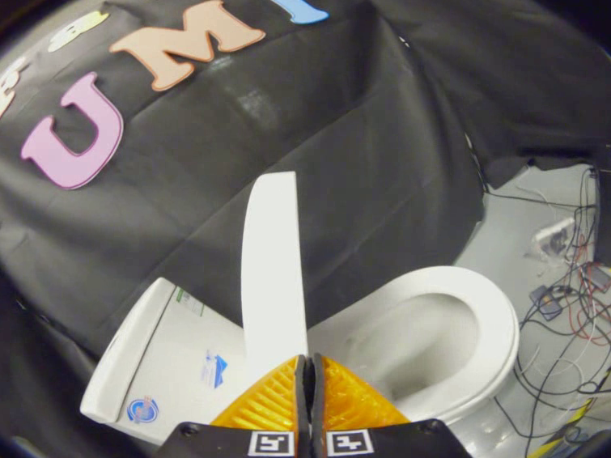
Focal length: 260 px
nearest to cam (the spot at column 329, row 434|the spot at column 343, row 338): the spot at column 329, row 434
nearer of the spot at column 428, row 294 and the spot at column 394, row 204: the spot at column 428, row 294
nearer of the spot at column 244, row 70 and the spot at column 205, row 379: the spot at column 205, row 379
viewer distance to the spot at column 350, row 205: 73.8 cm
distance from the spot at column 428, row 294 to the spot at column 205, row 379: 40.4 cm
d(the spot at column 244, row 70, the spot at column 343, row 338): 76.5 cm
